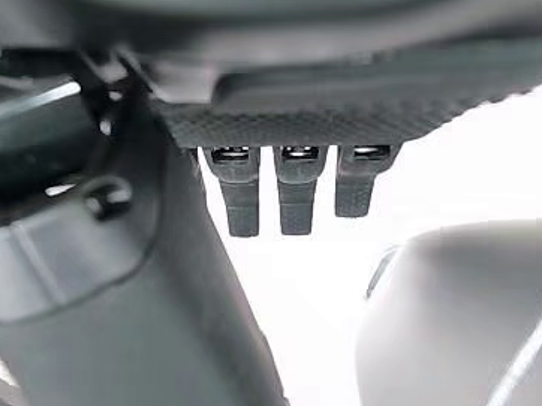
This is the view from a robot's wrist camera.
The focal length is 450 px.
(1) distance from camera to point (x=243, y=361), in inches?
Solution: Approximately 2.5 inches.
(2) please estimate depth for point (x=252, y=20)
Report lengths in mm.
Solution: 49 millimetres.
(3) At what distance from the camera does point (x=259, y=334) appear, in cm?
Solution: Maybe 7.0 centimetres.
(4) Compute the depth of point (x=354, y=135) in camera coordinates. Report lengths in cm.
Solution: It's about 9.4 centimetres away.
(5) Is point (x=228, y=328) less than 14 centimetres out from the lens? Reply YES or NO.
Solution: YES
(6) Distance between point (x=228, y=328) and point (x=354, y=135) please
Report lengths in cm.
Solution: I get 4.9 centimetres.
